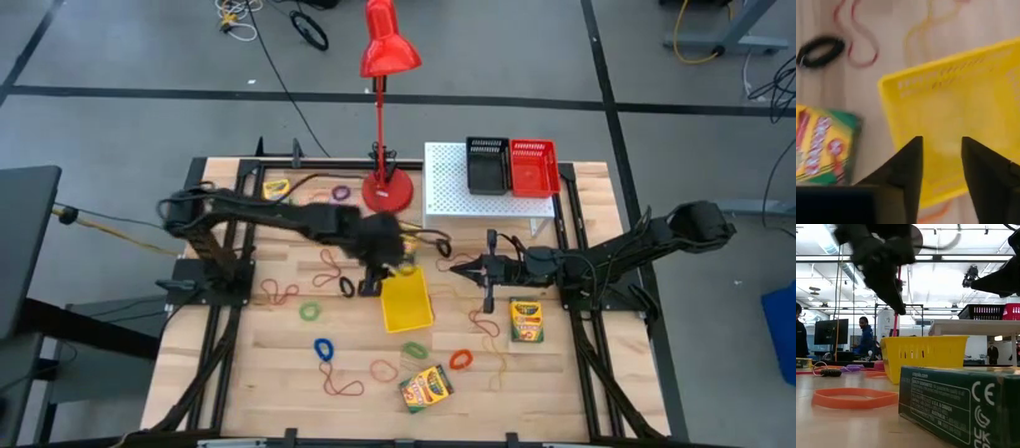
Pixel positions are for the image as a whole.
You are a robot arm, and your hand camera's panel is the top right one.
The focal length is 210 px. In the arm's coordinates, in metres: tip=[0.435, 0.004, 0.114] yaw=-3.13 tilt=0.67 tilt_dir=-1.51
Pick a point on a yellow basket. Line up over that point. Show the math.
Yellow basket: pixel (973, 116)
Where the gripper would land: (938, 164)
Error right in the image ≈ 0.042 m
Error up in the image ≈ 0.053 m
Image right, in the arm's axes = (cos(yaw), sin(yaw)) = (cos(-3.13), sin(-3.13)) = (-1.000, -0.012)
Image up, in the arm's axes = (-sin(yaw), cos(yaw)) = (0.012, -1.000)
Move = error right × image right + error up × image up = 0.042 × (-1.000, -0.012) + 0.053 × (0.012, -1.000) = (-0.041, -0.054) m
Target = tip + move = (0.435, 0.004) + (-0.041, -0.054) = (0.394, -0.050) m
Distance to move = √((-0.041)² + (-0.054)²) = 0.068 m
Lined up to begin with (within 0.02 m)? 0.068 ≥ 0.02, so no
